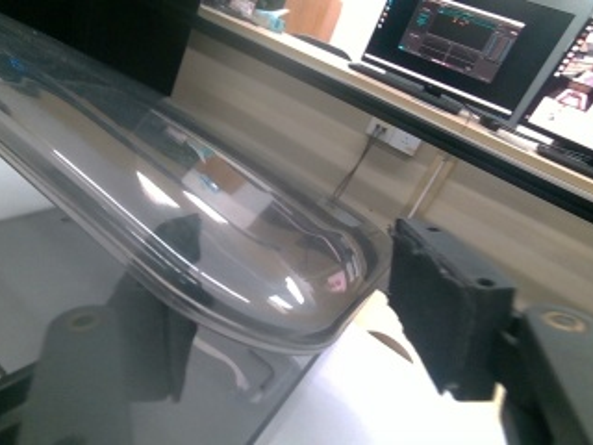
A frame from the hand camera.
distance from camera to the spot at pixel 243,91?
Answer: ~1.52 m
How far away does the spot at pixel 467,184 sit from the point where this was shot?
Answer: ~1.31 m
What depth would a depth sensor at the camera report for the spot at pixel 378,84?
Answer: ~1.37 m
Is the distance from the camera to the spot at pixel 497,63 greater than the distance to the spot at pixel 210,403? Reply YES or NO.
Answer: YES
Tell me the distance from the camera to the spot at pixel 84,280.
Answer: ~0.24 m
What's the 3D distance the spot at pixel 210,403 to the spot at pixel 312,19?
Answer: ~3.87 m
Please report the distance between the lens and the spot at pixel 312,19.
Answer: ~3.58 m
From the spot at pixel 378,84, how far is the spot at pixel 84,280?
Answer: ~1.30 m
